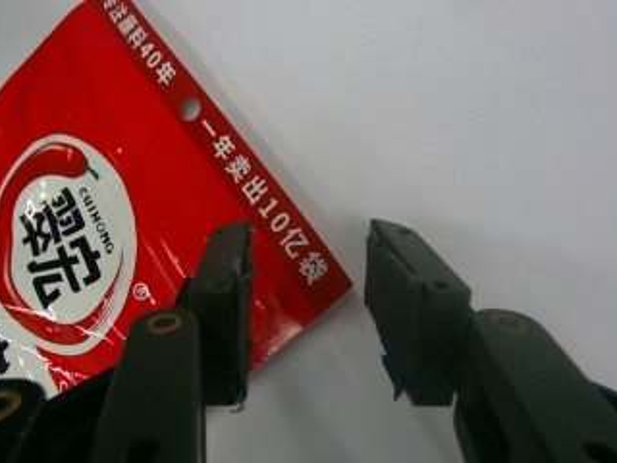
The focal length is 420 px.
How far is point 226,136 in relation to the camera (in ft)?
0.426

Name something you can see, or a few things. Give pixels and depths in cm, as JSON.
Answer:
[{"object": "packet", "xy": [60, 232], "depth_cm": 14.2}]

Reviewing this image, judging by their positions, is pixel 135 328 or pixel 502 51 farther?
pixel 502 51

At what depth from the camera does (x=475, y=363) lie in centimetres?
6.6

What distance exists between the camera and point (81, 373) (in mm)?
130

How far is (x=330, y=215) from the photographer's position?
0.123 meters

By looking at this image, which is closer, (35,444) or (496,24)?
(35,444)

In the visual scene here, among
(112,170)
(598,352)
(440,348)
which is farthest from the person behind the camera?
(112,170)

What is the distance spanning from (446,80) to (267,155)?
56mm

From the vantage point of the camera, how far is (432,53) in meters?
0.123

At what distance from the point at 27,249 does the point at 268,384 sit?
0.334 feet

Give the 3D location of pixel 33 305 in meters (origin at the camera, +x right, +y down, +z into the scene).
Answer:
(-0.097, 0.026, 0.139)

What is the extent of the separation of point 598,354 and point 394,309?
5.6 centimetres

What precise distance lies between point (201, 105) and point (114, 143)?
3.5 cm

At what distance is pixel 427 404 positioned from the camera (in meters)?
0.075

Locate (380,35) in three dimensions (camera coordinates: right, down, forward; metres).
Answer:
(0.022, -0.059, 0.128)

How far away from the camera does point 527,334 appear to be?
0.067m

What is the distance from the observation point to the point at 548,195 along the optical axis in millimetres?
109
